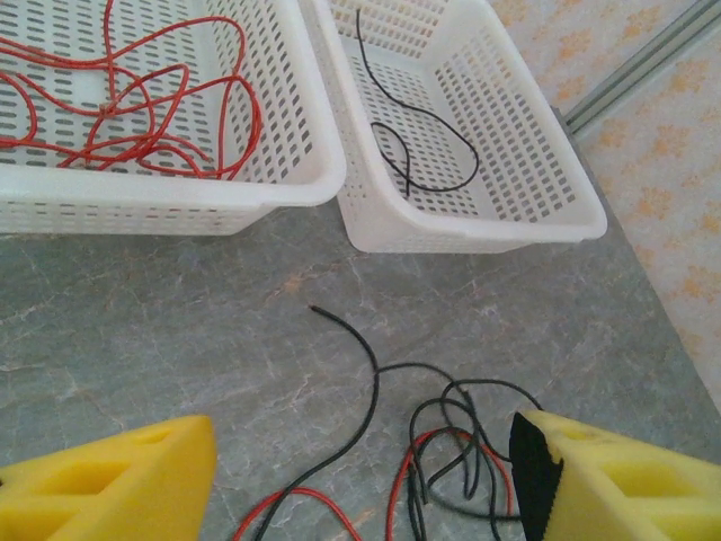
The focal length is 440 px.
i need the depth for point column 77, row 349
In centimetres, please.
25.2 centimetres
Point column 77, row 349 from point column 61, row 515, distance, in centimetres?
22.7 centimetres
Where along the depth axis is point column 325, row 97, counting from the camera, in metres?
0.293 metres
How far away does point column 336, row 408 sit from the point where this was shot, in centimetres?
31.2 centimetres
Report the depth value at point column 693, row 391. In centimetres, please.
55.7 centimetres
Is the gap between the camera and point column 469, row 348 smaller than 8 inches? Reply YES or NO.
NO
